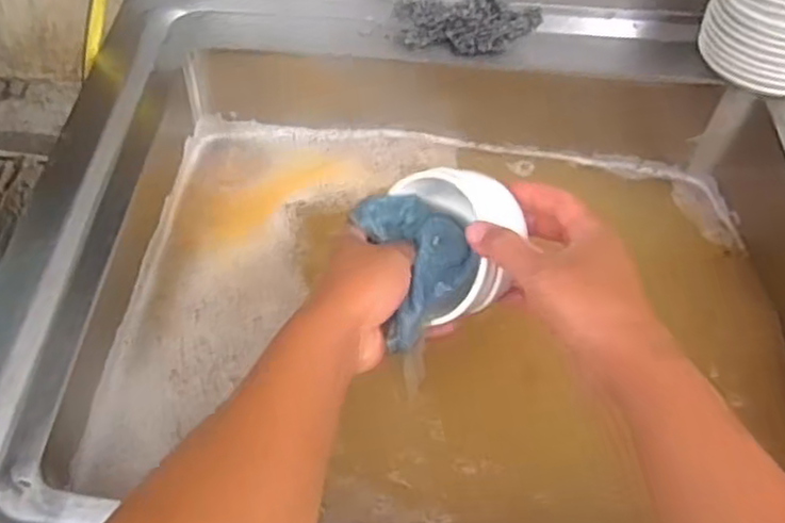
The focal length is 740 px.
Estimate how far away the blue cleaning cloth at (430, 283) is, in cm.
54.3
